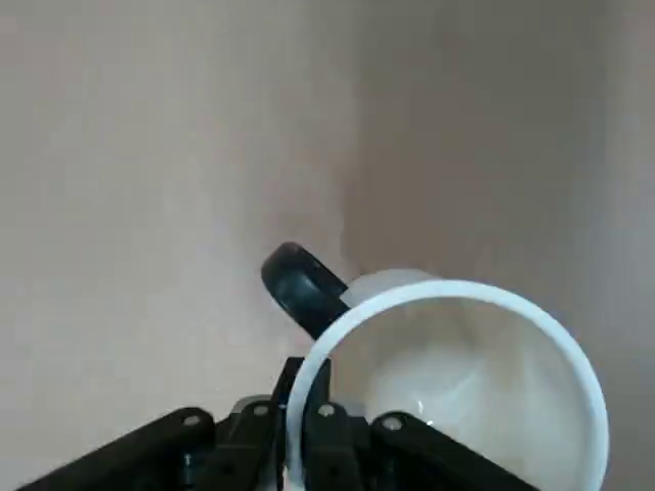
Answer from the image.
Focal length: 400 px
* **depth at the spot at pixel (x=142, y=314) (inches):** 11
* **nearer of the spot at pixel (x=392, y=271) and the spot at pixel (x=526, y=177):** spot at pixel (x=392, y=271)
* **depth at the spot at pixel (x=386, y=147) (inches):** 10
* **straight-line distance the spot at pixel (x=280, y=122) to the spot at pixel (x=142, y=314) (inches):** 6
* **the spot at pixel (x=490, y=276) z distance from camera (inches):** 10
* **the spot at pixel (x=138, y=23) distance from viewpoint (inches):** 9
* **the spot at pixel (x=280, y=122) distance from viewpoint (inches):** 10
